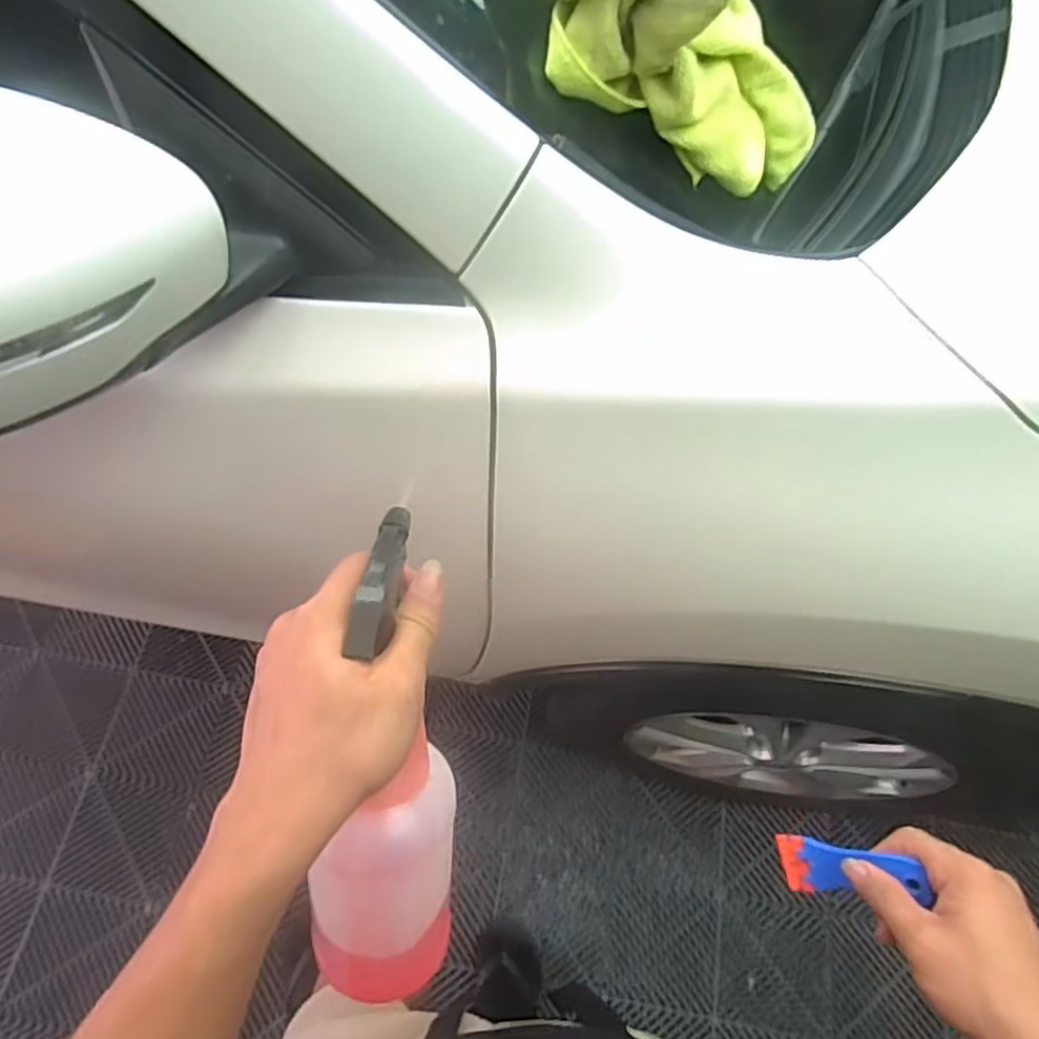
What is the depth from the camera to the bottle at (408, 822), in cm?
41.0
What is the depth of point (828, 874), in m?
0.48
